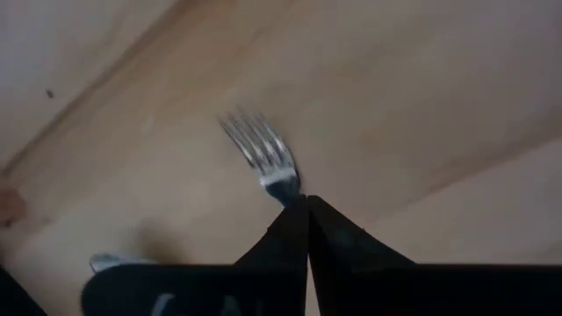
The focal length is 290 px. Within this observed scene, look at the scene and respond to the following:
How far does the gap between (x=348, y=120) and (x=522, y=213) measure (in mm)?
91

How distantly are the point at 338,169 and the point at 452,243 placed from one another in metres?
0.069

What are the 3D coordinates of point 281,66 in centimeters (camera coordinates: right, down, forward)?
(-0.1, -4.1, 12.3)

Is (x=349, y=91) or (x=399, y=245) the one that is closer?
(x=349, y=91)

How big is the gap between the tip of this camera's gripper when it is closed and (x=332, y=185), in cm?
3.3

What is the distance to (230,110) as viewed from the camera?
0.436 ft

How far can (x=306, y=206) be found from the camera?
0.093 metres

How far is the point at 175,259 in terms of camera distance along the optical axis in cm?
17.4

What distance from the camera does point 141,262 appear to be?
0.577 feet

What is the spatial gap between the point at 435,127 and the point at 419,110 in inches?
0.42

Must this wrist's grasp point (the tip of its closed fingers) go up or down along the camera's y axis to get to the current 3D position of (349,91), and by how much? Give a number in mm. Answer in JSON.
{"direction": "up", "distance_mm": 49}

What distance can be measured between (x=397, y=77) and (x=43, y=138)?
0.191 metres

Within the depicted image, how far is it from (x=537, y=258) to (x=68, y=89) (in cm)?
24.8

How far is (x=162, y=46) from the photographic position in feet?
0.426

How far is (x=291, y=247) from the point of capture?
0.065m

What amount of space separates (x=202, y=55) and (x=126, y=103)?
4.9 centimetres

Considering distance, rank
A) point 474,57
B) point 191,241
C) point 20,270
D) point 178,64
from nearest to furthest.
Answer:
point 474,57
point 178,64
point 191,241
point 20,270

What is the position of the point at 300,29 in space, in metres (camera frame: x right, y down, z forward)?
(0.007, -0.055, 0.118)

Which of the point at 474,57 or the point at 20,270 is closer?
the point at 474,57

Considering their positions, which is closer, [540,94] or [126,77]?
[540,94]

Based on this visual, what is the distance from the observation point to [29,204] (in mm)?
182

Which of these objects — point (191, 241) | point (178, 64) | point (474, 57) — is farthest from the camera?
point (191, 241)

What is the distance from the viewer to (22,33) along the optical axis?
14.2cm

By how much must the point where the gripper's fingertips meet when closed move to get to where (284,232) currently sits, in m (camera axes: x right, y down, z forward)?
(-0.010, -0.001, -0.037)

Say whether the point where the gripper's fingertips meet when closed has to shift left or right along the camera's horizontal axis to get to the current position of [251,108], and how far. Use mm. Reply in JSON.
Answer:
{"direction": "left", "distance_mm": 25}

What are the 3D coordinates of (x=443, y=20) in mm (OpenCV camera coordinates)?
(62, -54, 109)

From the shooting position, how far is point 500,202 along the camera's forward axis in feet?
0.424
